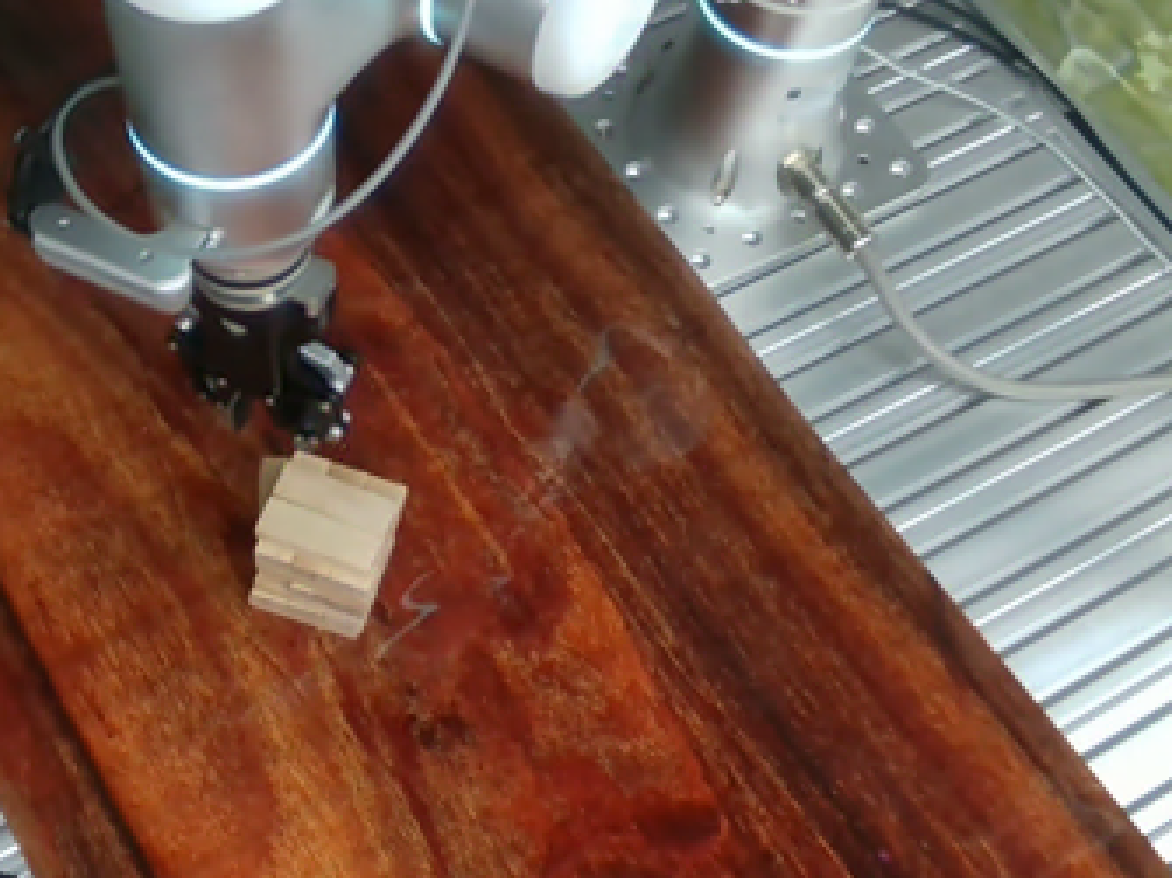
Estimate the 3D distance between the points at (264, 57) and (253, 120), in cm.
3.8
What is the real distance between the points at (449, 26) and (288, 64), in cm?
8.5
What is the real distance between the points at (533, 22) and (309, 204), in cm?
15.0
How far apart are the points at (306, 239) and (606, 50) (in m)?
0.18
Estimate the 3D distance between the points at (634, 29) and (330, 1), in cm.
14.7
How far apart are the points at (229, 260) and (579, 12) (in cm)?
21.8
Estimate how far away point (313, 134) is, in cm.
75.9
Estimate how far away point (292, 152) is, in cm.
75.3
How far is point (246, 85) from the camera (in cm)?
70.1
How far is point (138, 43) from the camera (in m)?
0.69
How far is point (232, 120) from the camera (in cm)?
71.8
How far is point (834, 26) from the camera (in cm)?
105.6
